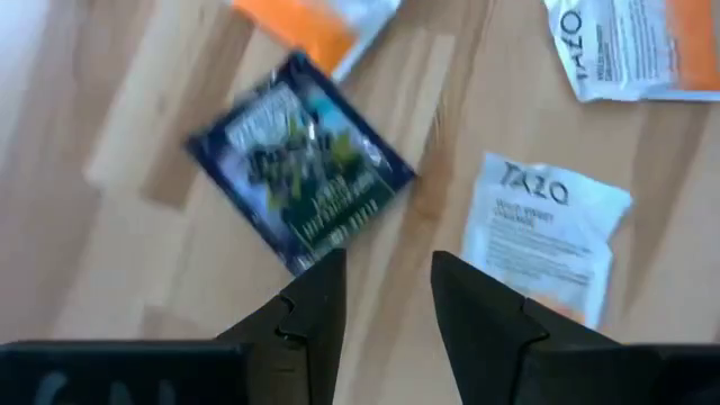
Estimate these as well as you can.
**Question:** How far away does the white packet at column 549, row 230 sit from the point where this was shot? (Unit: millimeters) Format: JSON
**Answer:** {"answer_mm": 154}

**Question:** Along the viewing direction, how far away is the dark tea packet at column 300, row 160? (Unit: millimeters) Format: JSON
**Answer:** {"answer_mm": 152}

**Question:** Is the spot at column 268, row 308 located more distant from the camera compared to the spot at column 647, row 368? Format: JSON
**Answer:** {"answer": true}

